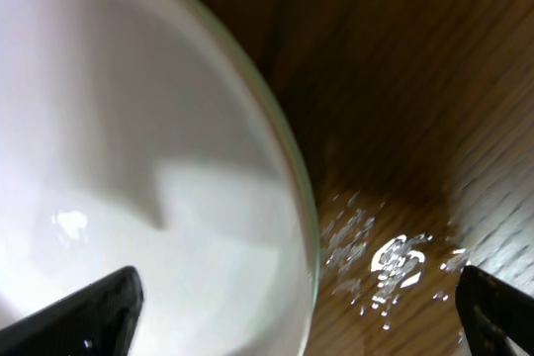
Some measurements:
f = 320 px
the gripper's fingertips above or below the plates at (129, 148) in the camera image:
below
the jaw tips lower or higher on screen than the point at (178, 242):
lower
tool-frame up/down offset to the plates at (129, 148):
3.0 centimeters up
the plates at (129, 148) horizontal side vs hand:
left
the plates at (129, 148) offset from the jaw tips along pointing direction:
4.2 centimeters
